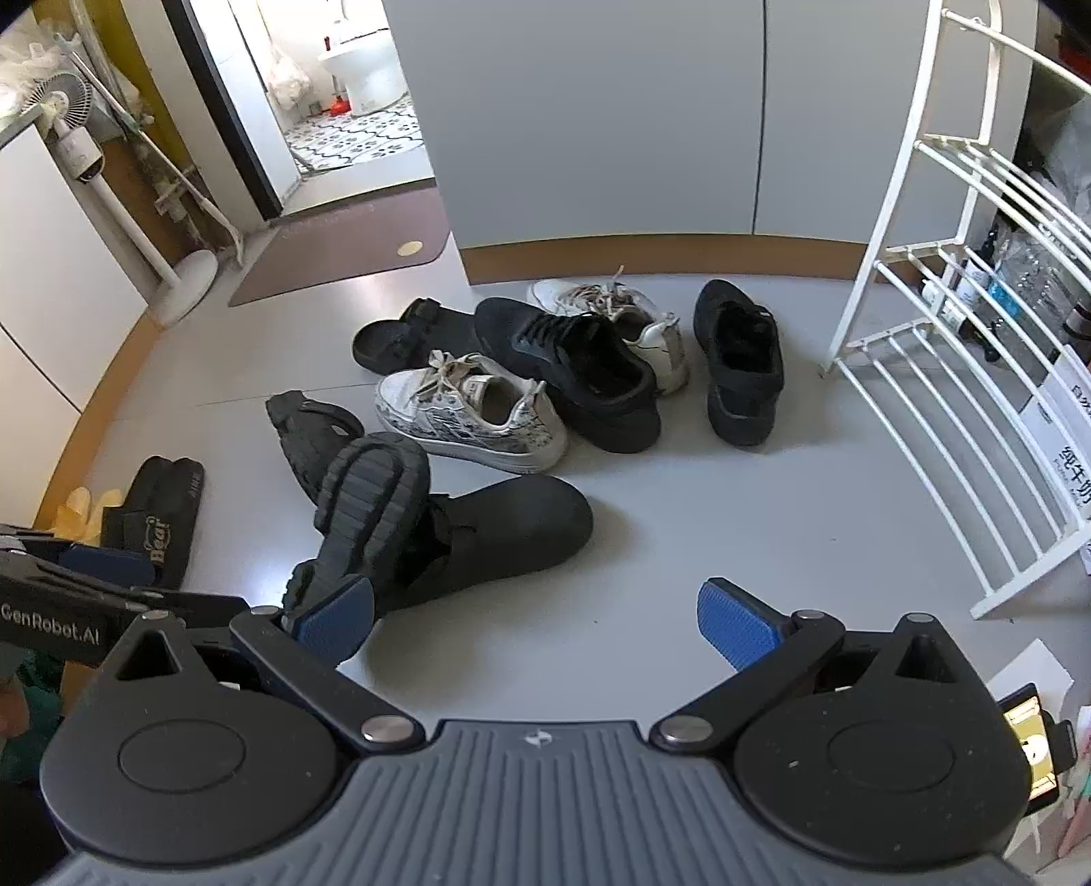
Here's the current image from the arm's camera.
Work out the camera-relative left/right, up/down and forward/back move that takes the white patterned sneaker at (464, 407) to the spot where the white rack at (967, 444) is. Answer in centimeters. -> 72.2 centimeters to the right; 3.8 centimeters down; 3.9 centimeters back.
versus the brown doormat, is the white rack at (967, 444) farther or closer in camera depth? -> Closer.
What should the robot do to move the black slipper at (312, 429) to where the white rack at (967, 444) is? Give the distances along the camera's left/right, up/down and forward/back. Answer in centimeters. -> 93.2 centimeters to the right; 1.8 centimeters down; 6.8 centimeters back.
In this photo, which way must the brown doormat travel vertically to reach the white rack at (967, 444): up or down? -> Down.
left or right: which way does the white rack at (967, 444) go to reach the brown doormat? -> Left.
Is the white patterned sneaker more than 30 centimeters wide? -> No.
